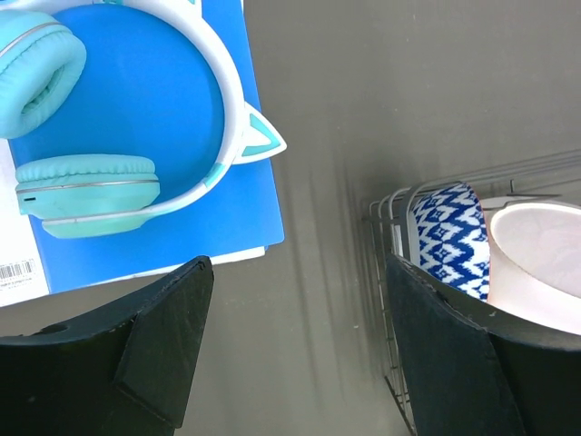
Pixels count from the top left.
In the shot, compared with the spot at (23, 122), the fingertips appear lower.
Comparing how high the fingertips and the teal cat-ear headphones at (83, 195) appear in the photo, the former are lower.
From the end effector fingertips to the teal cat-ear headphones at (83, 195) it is 16 cm.
